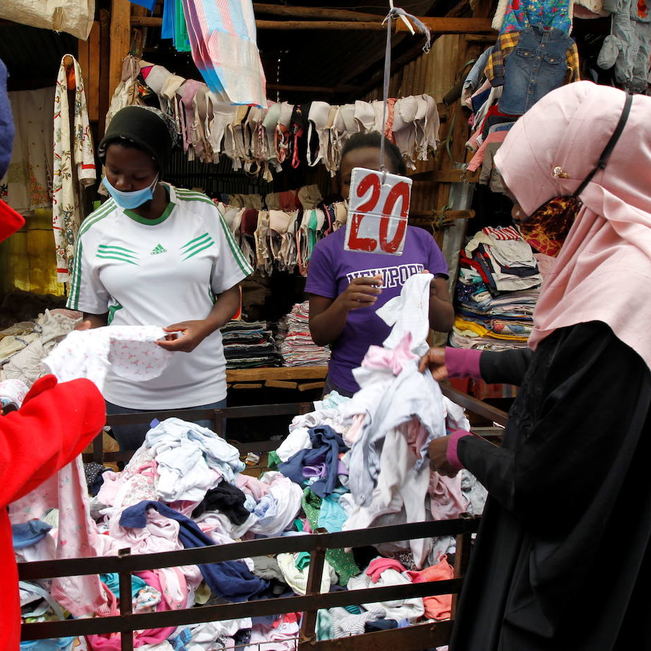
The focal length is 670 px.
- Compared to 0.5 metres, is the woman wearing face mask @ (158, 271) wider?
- No.
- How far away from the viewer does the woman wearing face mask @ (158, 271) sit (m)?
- Approx. 1.60 metres.
